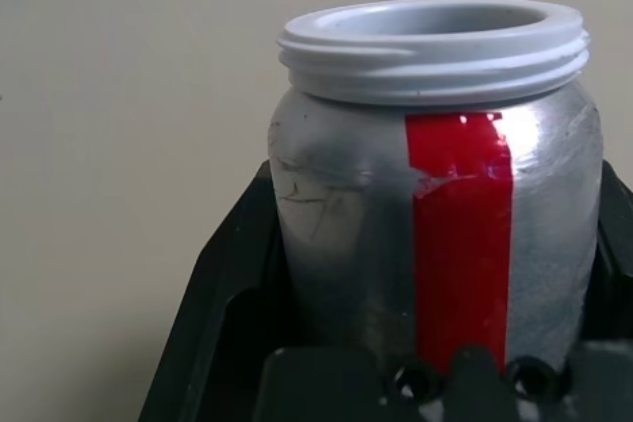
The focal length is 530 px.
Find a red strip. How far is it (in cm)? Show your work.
Pixel: (461, 200)
Endpoints: (414, 244), (510, 239)
Apparent size = sqrt((510 - 414)^2 + (244 - 239)^2) = 96 px
True size ≈ 1.3 cm
Distance from the camera = focal length * true size / apparent size = 530 * 1.3 / 96 = 7.2 cm
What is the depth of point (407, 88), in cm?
7.2
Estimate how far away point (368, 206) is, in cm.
7.1
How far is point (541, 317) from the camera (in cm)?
7.7
